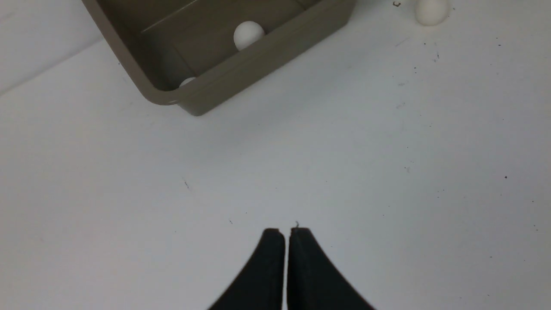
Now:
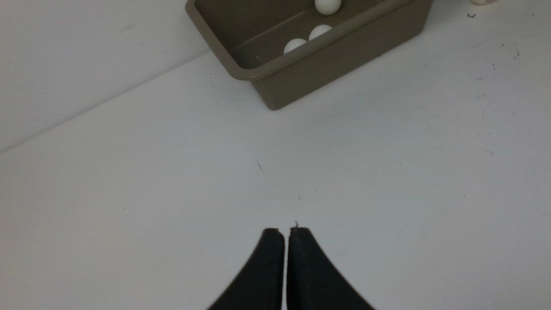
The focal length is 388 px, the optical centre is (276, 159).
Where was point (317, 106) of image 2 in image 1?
[243, 112]
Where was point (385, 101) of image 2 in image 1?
[312, 108]
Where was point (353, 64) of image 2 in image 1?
[279, 63]
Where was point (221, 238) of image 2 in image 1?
[152, 271]
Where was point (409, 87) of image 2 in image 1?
[335, 91]
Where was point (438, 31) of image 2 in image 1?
[364, 22]
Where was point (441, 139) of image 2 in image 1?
[366, 153]
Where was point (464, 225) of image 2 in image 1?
[384, 246]
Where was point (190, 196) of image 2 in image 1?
[114, 223]
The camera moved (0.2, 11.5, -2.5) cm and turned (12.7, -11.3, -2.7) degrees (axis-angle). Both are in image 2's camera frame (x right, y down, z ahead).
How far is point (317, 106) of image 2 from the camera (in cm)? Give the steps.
Match in image 1: (243, 112)
Lens distortion: small
Without the rotation = (243, 112) rotated by (-12.7, 11.3, 2.7) degrees = (320, 199)
Shift in y = 199 − 106 = 93 px
Pixels from centre = 199 − 159 = 40 px
Depth = (focal length × move down − pixels from centre × move ahead) ÷ shift = (388 × 11.5 − 40 × (-2.5)) ÷ 93 = (4462 − (-100)) ÷ 93 = 4562 ÷ 93 = 49.1 cm
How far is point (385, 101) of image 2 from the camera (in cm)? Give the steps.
Match in image 1: (312, 108)
Lens distortion: small
Without the rotation = (312, 108) rotated by (-12.7, 11.3, 2.7) degrees = (392, 198)
Shift in y = 198 − 101 = 97 px
Pixels from centre = 198 − 159 = 39 px
Depth = (focal length × move down − pixels from centre × move ahead) ÷ shift = (388 × 11.5 − 39 × (-2.5)) ÷ 97 = (4462 − (-97.5)) ÷ 97 = 4559.5 ÷ 97 = 47.0 cm
